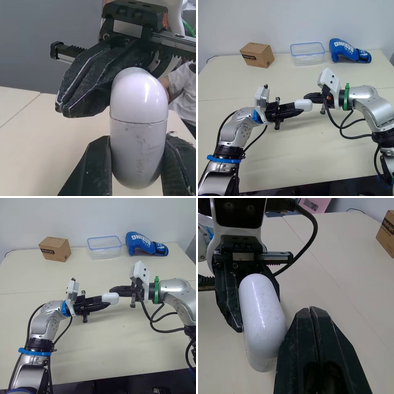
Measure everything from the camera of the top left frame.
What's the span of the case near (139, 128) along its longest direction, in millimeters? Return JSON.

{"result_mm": 44}

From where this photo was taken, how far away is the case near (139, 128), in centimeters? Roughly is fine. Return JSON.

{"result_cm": 8}

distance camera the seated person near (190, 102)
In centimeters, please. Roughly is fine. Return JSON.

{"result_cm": 101}

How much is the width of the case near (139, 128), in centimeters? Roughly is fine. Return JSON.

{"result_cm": 2}

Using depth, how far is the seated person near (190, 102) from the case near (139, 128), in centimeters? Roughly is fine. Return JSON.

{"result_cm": 98}

